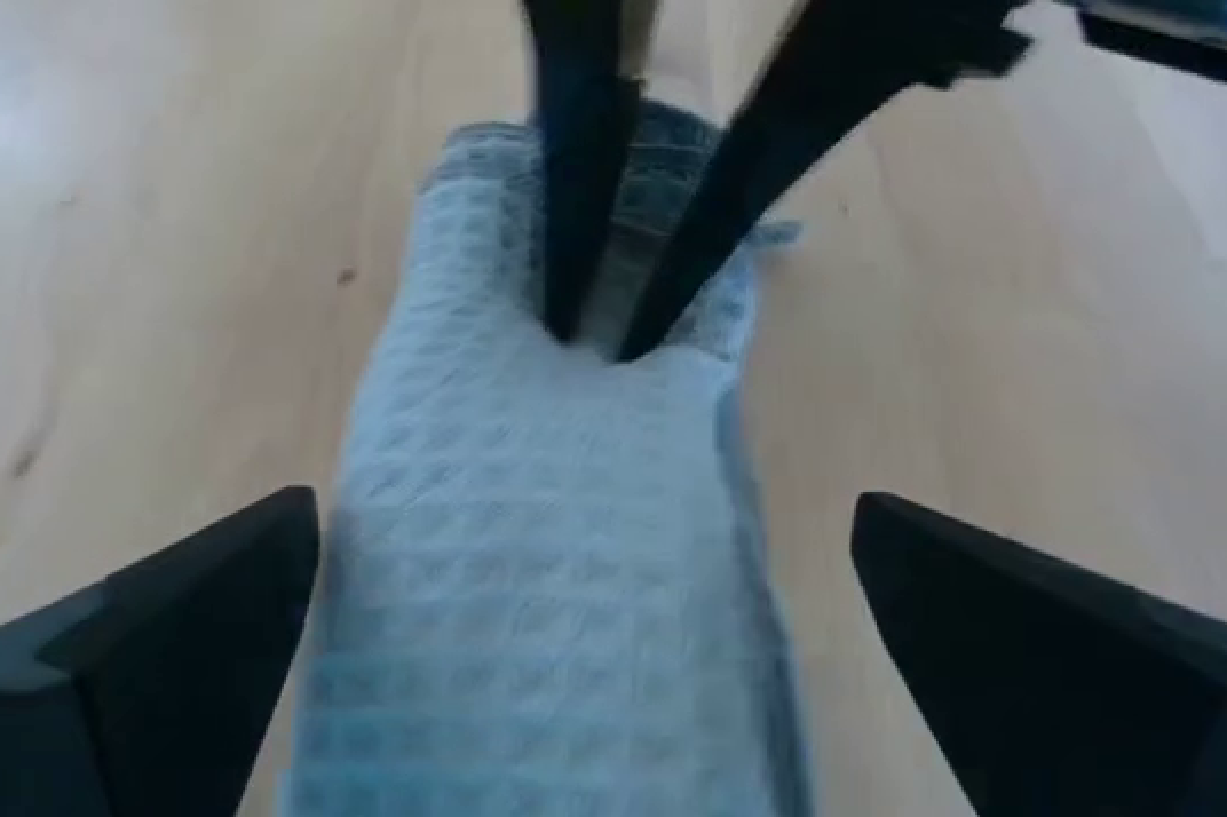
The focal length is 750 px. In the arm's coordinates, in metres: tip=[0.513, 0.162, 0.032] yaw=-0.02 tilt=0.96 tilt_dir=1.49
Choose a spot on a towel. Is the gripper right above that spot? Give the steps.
Towel: at (534, 573)
Where the gripper would land: (575, 561)
Offset right in the picture: about -0.006 m
Offset up in the picture: about -0.002 m
Picture right, in the arm's axes = (cos(yaw), sin(yaw)) = (cos(-0.02), sin(-0.02)) = (1.000, -0.020)
Picture up, in the arm's axes = (-sin(yaw), cos(yaw)) = (0.020, 1.000)
Move = offset right * picture right + offset up * picture up = -0.006 * (1.000, -0.020) + (-0.002) * (0.020, 1.000) = (-0.006, -0.002) m
New position = tip + move = (0.513, 0.162) + (-0.006, -0.002) = (0.507, 0.160) m
Distance to move = sqrt((-0.006)^2 + (-0.002)^2) = 0.006 m
Lined up (within 0.02 m)? 0.006 < 0.02, so yes
